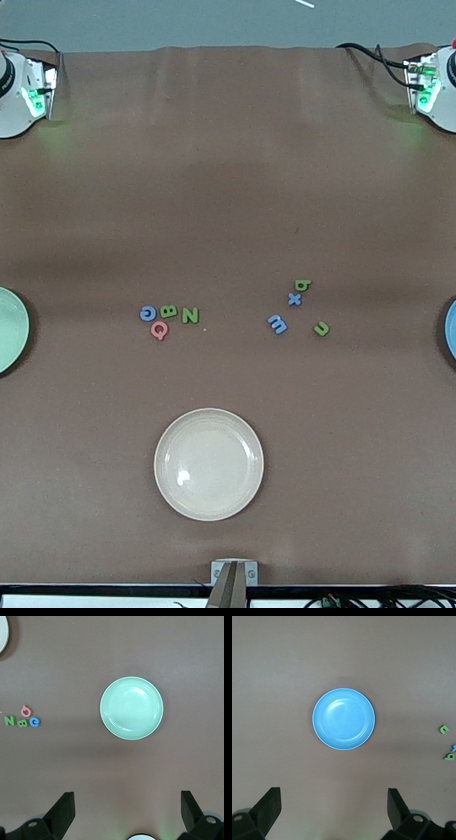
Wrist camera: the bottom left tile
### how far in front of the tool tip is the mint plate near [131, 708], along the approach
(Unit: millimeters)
Around 434 mm to go.

